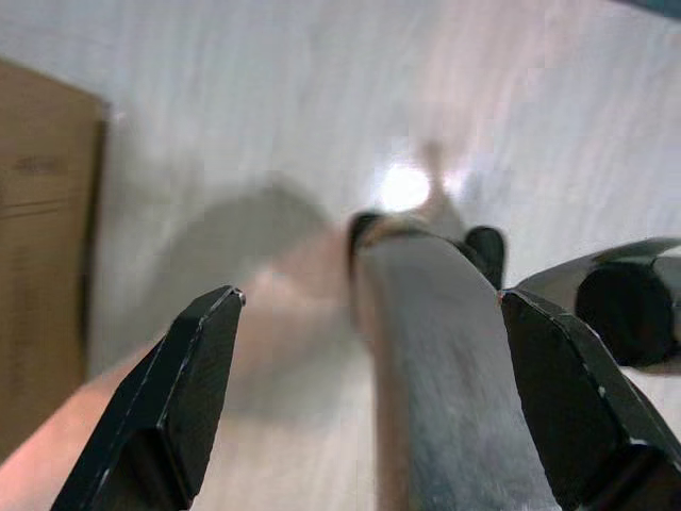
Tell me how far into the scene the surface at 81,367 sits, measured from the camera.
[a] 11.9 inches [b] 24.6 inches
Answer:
[b] 24.6 inches
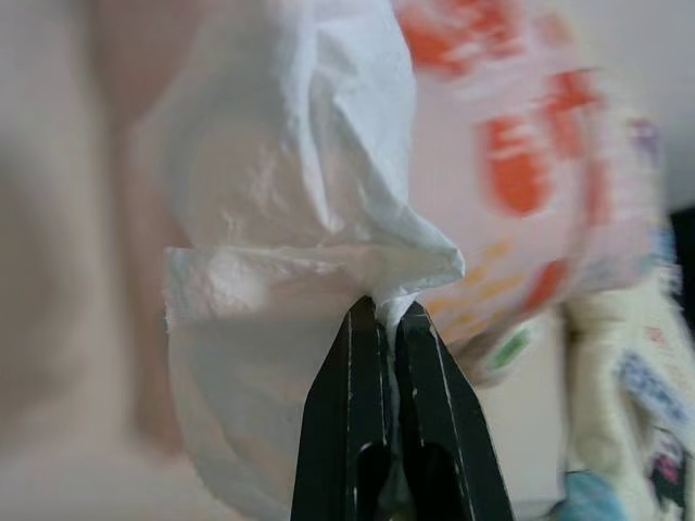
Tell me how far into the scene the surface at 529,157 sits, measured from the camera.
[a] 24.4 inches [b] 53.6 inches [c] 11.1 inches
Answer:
[c] 11.1 inches
